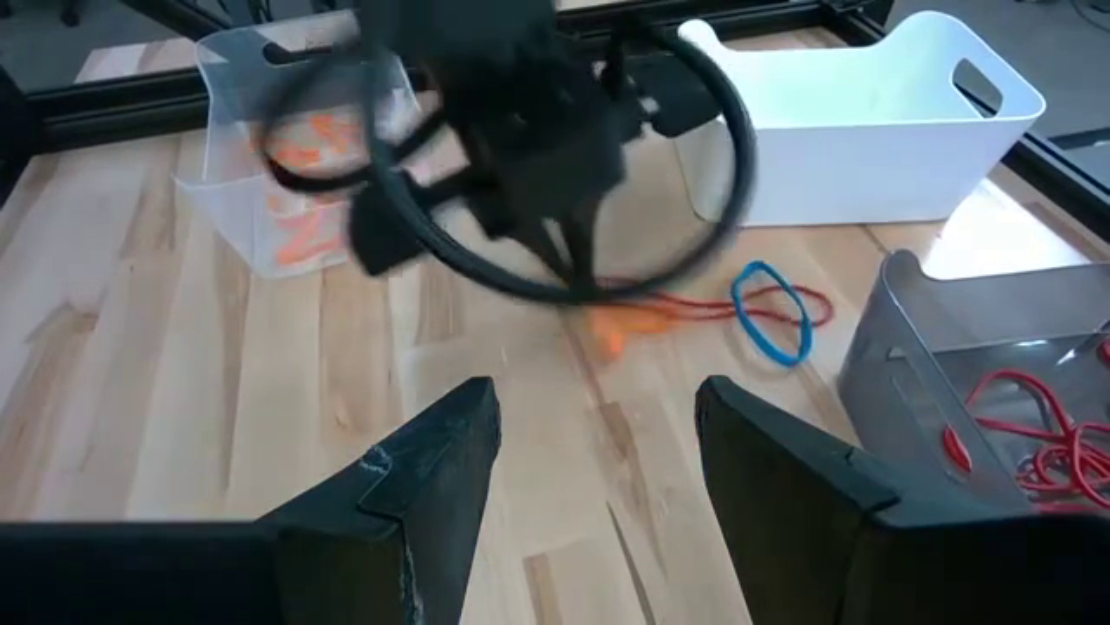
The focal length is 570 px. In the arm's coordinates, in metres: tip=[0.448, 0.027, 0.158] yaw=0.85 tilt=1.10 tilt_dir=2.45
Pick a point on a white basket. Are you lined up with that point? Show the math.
White basket: pixel (880, 146)
Where the gripper would land, going straight down: (603, 622)
Error right in the picture ≈ 0.172 m
Error up in the picture ≈ 0.227 m
Picture right, in the arm's axes = (cos(yaw), sin(yaw)) = (cos(0.85), sin(0.85)) = (0.660, 0.751)
Picture up, in the arm's axes = (-sin(yaw), cos(yaw)) = (-0.751, 0.660)
Move = error right × picture right + error up × picture up = 0.172 × (0.660, 0.751) + 0.227 × (-0.751, 0.660) = (-0.057, 0.279) m
New position = tip + move = (0.448, 0.027) + (-0.057, 0.279) = (0.391, 0.306) m
Length of the move = √((-0.057)² + 0.279²) = 0.285 m
Lined up (within 0.02 m)? 0.285 ≥ 0.02, so no
